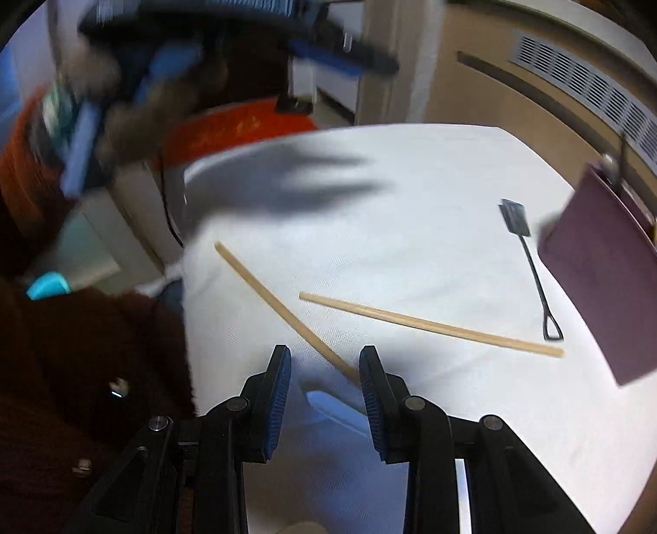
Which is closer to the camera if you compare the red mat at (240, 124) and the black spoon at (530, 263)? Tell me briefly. the black spoon
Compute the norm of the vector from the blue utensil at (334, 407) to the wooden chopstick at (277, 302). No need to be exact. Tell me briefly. I'd say 7 centimetres.
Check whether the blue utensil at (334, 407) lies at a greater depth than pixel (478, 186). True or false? False
